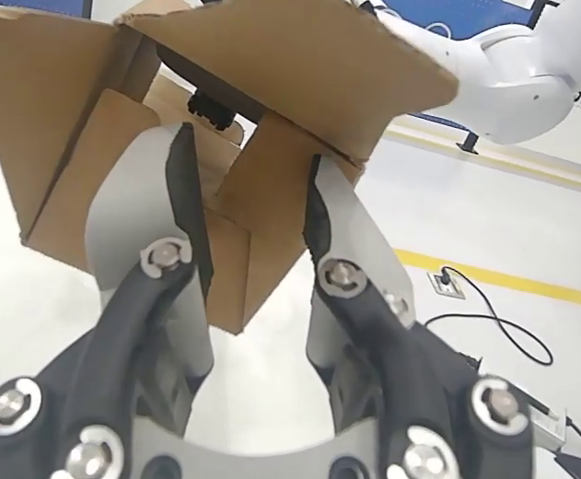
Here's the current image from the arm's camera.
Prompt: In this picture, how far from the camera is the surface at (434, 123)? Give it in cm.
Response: Approximately 346.5 centimeters

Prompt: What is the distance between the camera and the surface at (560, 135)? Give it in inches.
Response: Approximately 135.0 inches

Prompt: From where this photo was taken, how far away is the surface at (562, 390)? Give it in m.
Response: Approximately 1.489 meters

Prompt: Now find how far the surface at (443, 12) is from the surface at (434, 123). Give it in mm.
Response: Approximately 939 millimeters

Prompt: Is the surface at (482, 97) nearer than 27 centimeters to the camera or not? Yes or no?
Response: No

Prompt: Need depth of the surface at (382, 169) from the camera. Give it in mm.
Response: Approximately 2610 millimeters

